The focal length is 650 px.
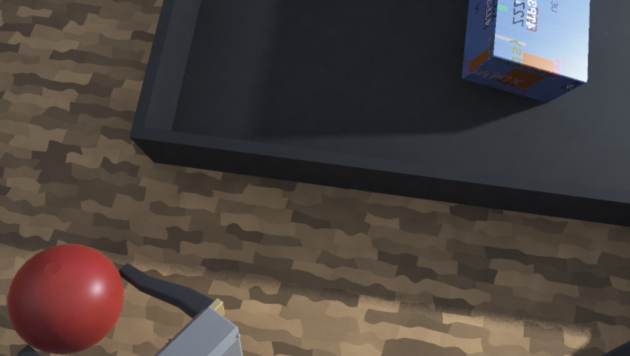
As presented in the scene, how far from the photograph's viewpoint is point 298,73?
647mm

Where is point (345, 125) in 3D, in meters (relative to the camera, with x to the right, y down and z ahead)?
(0.029, -0.051, 0.629)

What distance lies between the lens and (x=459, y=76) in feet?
2.09

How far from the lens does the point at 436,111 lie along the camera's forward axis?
62.8 cm

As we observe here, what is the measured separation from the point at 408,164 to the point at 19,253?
0.37m

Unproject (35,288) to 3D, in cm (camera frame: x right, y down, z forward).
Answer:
(-19.1, 7.5, 44.5)

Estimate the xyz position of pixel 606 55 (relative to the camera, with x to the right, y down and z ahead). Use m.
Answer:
(0.288, -0.122, 0.636)

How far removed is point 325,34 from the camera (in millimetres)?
657

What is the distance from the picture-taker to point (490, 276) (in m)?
0.59

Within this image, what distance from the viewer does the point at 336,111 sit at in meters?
0.63

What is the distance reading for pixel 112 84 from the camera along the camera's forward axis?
656 mm

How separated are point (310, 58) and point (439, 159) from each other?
16.4 cm

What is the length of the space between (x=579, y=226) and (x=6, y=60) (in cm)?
59.0

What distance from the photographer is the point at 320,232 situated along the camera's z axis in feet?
1.98

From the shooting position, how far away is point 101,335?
0.47 metres

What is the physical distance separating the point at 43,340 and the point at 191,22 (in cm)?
34.3
